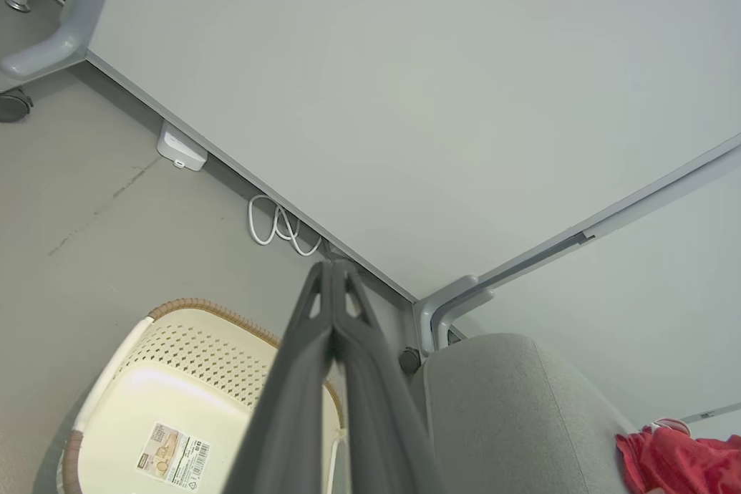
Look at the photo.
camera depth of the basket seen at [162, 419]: 445 millimeters.
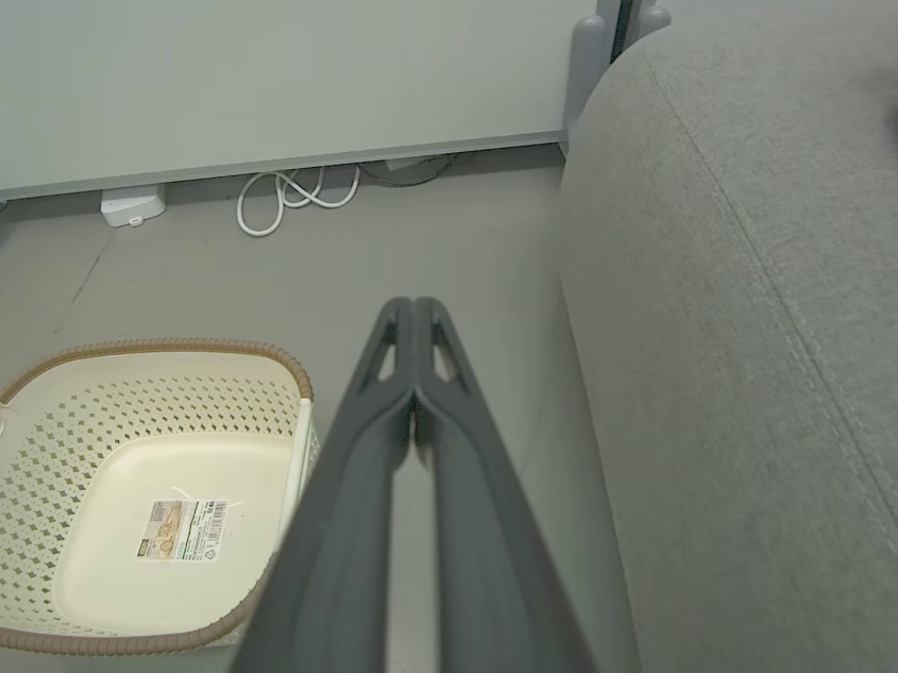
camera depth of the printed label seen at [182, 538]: 492 millimeters.
